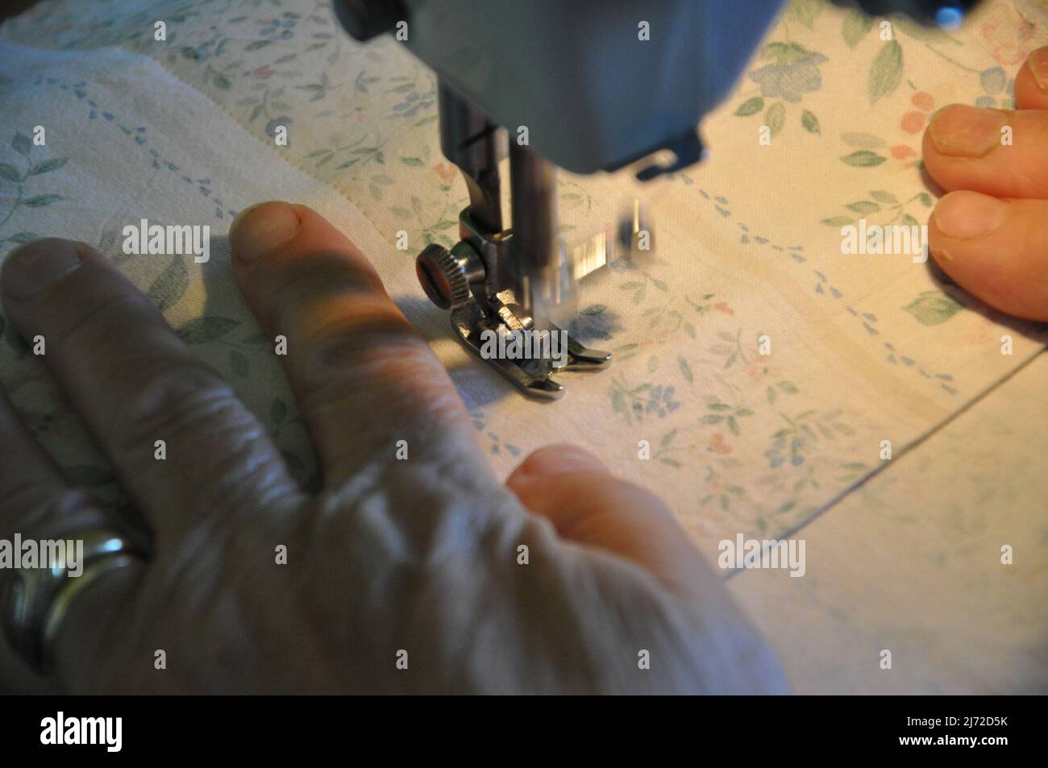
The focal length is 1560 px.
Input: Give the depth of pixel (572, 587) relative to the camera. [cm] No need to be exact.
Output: 22 centimetres
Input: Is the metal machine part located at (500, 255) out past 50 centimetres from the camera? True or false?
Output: False
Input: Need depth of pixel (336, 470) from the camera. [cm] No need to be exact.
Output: 24 centimetres
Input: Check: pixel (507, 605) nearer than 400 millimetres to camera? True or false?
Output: True
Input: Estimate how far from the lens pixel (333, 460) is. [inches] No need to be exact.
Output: 10 inches
